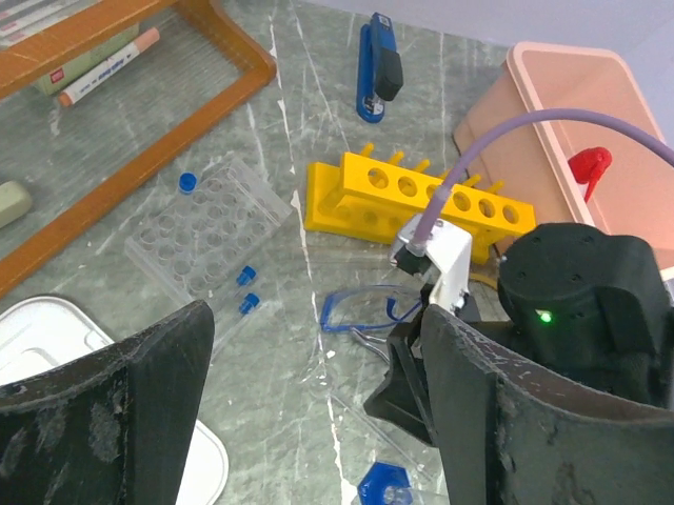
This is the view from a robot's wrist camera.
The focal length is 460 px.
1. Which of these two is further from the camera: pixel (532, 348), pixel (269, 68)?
Pixel (269, 68).
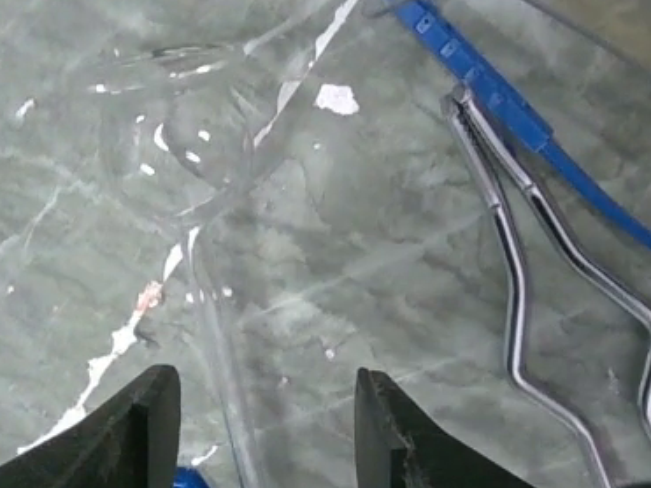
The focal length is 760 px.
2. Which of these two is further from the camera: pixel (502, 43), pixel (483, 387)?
Pixel (483, 387).
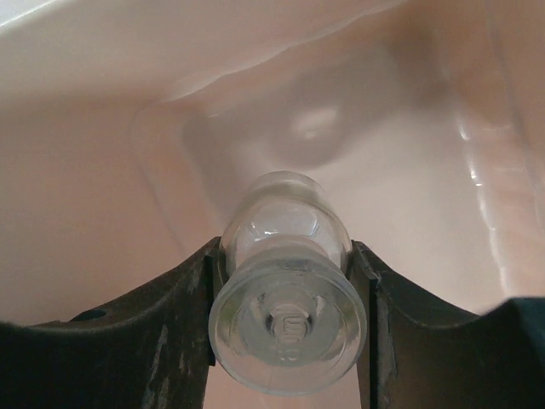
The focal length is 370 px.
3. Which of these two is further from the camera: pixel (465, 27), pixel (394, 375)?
Pixel (465, 27).
